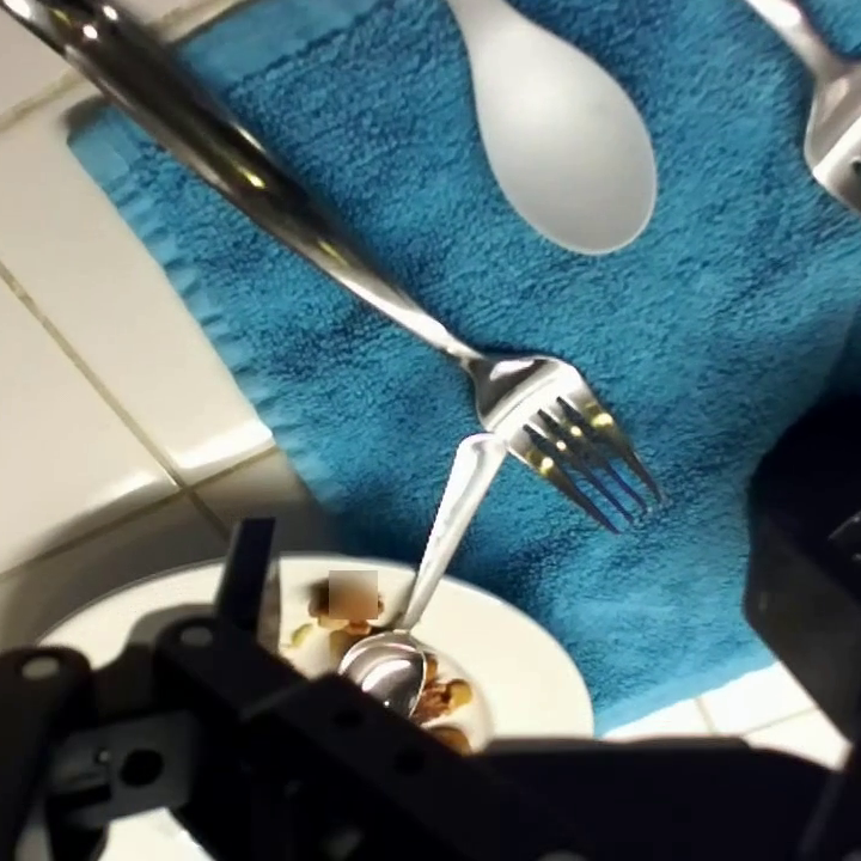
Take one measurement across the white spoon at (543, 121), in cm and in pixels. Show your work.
Physical span ≈ 3.3 cm
Edge pixels: (482, 137), (631, 100)
Span in pixels = √((631 - 482)² + (137 - 100)²) = 154 px
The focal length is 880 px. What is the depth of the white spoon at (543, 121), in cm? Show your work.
Distance from the camera = focal length · physical span / span in pixels = 880 · 3.3 / 154 = 18.9 cm
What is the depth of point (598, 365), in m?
0.244
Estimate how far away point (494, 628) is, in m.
0.279
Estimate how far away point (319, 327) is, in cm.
23.0
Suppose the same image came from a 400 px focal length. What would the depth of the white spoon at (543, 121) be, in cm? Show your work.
Distance from the camera = focal length · physical span / span in pixels = 400 · 3.3 / 154 = 8.6 cm
